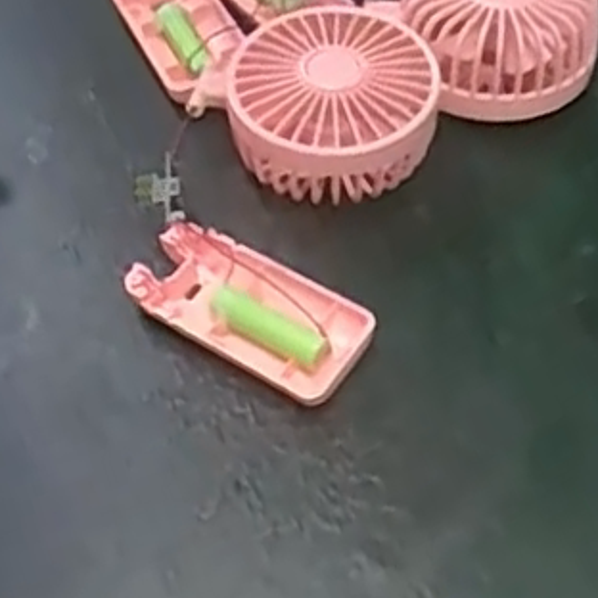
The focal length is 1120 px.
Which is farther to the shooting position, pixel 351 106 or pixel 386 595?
pixel 351 106

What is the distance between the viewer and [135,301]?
17.45 inches

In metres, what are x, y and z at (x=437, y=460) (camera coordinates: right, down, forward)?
(0.050, 0.058, 0.406)

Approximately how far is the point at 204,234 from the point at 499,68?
0.15m

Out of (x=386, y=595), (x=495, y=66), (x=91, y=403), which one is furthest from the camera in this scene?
(x=495, y=66)

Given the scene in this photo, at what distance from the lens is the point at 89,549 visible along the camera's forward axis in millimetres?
389

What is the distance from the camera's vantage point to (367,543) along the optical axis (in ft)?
1.28

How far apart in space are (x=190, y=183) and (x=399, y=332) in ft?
0.36

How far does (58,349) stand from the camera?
44.3 cm

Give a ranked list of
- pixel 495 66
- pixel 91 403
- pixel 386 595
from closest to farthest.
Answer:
pixel 386 595, pixel 91 403, pixel 495 66

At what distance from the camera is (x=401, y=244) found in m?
0.47

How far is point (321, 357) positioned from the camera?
1.395ft

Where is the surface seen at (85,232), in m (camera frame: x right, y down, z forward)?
(-0.091, -0.028, 0.471)

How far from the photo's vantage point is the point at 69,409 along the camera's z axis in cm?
42.5

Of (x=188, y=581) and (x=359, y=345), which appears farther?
(x=359, y=345)

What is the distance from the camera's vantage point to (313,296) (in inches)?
17.06

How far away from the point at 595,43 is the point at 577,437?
0.616 ft

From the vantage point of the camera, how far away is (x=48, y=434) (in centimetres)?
41.8

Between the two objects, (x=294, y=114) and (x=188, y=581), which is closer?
(x=188, y=581)

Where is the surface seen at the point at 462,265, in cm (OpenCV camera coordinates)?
(6.6, -1.3, 45.6)

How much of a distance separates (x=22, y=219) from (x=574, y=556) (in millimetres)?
265

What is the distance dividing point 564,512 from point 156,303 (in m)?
0.17

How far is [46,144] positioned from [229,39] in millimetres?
96
